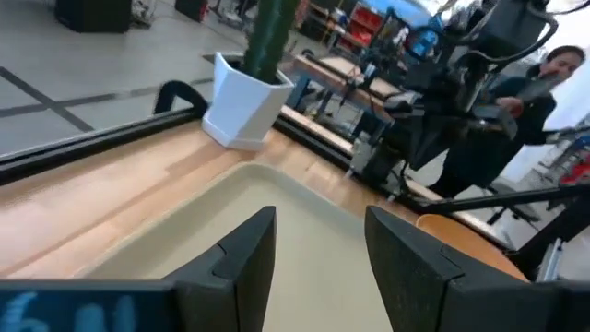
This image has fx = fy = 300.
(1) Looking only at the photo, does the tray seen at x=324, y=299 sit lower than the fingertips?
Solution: Yes.
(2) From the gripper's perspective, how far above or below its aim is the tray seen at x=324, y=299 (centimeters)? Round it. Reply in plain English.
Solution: Jog 21 centimetres down.
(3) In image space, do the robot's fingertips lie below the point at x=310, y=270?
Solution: No.
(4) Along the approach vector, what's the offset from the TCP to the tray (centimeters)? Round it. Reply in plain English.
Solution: 19 centimetres ahead.
